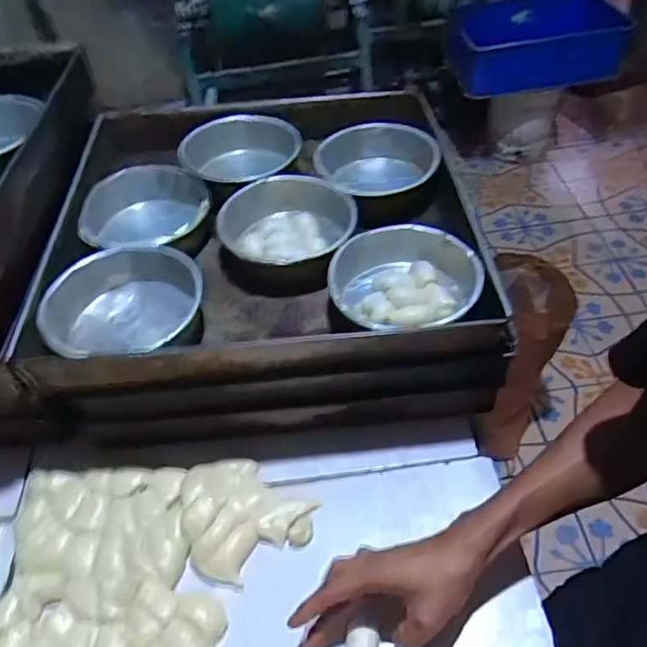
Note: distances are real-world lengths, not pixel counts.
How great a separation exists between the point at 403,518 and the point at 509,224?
5.883 ft

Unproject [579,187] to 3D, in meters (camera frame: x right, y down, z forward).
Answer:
(1.032, -0.548, 2.204)

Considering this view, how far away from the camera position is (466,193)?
2386 millimetres

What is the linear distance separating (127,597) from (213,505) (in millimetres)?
109

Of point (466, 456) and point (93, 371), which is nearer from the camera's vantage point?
point (93, 371)

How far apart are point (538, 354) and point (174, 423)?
3.199 feet

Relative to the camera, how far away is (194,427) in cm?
59.2

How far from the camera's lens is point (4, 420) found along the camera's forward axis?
58.3cm

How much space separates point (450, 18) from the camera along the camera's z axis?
2.506 meters

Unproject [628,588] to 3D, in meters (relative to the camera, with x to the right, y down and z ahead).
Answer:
(0.231, 0.201, 0.413)

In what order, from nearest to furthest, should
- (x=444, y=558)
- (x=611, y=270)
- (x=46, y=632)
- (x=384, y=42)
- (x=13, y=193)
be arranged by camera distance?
(x=444, y=558) → (x=46, y=632) → (x=13, y=193) → (x=611, y=270) → (x=384, y=42)

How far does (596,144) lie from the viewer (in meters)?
2.336

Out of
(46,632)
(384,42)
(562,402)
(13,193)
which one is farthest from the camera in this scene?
(384,42)

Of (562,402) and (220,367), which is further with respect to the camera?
(562,402)

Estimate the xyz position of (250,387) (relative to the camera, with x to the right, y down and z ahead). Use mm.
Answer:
(-73, 64, 544)

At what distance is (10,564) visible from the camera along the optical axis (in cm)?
53.7

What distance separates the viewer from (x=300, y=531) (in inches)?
21.12

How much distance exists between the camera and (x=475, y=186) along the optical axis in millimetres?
2406

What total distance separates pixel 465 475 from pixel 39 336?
0.436m

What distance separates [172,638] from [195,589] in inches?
1.69

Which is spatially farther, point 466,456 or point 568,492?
point 466,456

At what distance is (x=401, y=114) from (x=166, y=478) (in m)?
0.616

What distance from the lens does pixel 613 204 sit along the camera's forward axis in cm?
212.4
